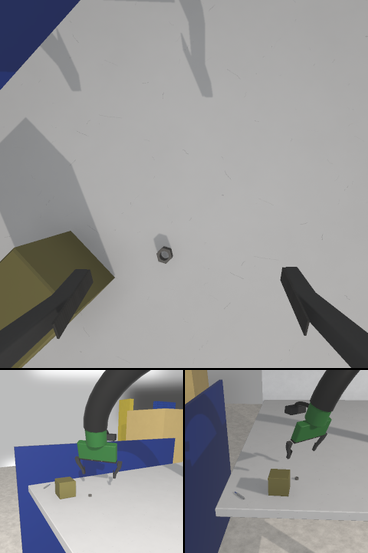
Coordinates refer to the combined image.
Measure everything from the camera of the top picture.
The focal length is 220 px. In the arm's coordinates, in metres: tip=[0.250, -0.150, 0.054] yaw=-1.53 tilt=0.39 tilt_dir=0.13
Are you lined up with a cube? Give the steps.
Cube: pixel (28, 286)
Spot straight below the gripper: (196, 240)
Gap right in the image ≈ -0.108 m
Gap up in the image ≈ -0.016 m
Image right, in the arm's axes = (cos(yaw), sin(yaw)) = (cos(-1.53), sin(-1.53)) = (0.041, -0.999)
Image up, in the arm's axes = (-sin(yaw), cos(yaw)) = (0.999, 0.041)
Move = gap right · image right + gap up · image up = -0.108 · (0.041, -0.999) + (-0.016) · (0.999, 0.041) = (-0.020, 0.107) m
Target = tip + move = (0.250, -0.150) + (-0.020, 0.107) = (0.230, -0.043) m
Length of the move = √((-0.020)² + 0.107²) = 0.109 m
Lined up (within 0.02 m)? 0.109 ≥ 0.02, so no
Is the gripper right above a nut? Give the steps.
Nut: pixel (162, 257)
Spot straight below the gripper: (196, 240)
Gap right in the image ≈ -0.032 m
Gap up in the image ≈ -0.016 m
Image right, in the arm's axes = (cos(yaw), sin(yaw)) = (cos(-1.53), sin(-1.53)) = (0.041, -0.999)
Image up, in the arm's axes = (-sin(yaw), cos(yaw)) = (0.999, 0.041)
Move = gap right · image right + gap up · image up = -0.032 · (0.041, -0.999) + (-0.016) · (0.999, 0.041) = (-0.017, 0.031) m
Target = tip + move = (0.250, -0.150) + (-0.017, 0.031) = (0.233, -0.119) m
Length of the move = √((-0.017)² + 0.031²) = 0.035 m
Lined up (within 0.02 m)? 0.035 ≥ 0.02, so no
